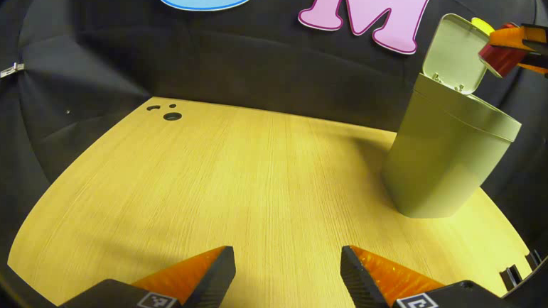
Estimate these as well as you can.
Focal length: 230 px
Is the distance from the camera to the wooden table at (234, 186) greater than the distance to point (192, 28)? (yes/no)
No
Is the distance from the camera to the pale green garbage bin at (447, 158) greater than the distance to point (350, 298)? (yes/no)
Yes
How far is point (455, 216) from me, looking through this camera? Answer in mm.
402
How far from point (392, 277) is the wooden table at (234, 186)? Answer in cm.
34.5
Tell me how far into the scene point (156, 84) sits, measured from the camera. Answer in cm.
60.7
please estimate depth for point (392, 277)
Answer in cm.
9.3
